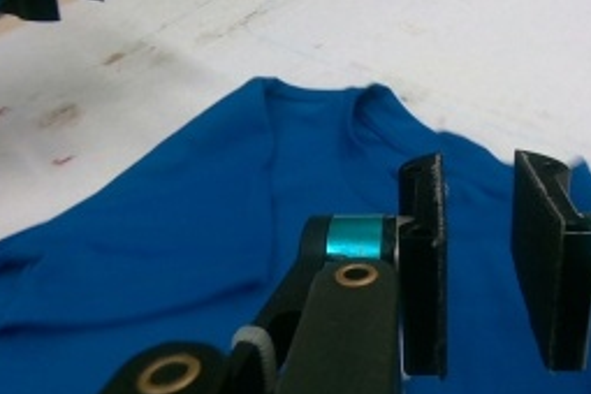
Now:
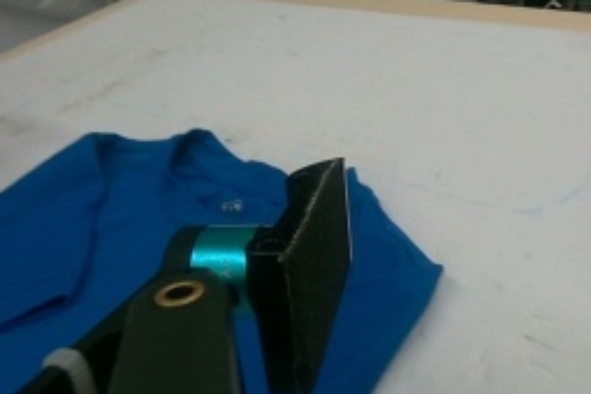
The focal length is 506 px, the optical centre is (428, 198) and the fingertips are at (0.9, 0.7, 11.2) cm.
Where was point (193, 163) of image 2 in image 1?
[370, 124]
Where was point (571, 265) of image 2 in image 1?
out of view
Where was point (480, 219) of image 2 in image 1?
out of view
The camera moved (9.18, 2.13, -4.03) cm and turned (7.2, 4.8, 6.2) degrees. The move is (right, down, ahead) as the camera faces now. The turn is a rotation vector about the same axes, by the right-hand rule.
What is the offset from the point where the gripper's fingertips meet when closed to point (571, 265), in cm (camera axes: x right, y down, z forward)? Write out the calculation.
Match in image 1: out of view, so can't triangulate
Depth by eye ≈ 22.3 cm
Right of the camera = (x − centre x) × depth ÷ focal length = (571 − 428) × 22.3 ÷ 506 = 6.3 cm
Down from the camera = (y − centre y) × depth ÷ focal length = (265 − 198) × 22.3 ÷ 506 = 3.0 cm
From the fingertips = (right, down, depth) − fingertips = (6.3, 3.0, 22.3) − (0.9, 0.7, 11.2) = (5.4, 2.3, 11.1) cm
Between the fingers? no
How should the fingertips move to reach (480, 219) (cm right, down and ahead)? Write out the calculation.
Match in image 1: out of view, so can't triangulate
Depth by eye ≈ 25.3 cm
Right of the camera = (x − centre x) × depth ÷ focal length = (480 − 428) × 25.3 ÷ 506 = 2.6 cm
Down from the camera = (y − centre y) × depth ÷ focal length = (219 − 198) × 25.3 ÷ 506 = 1.1 cm
From the fingertips = (right, down, depth) − fingertips = (2.6, 1.1, 25.3) − (0.9, 0.7, 11.2) = (1.7, 0.4, 14.1) cm
Between the fingers? no
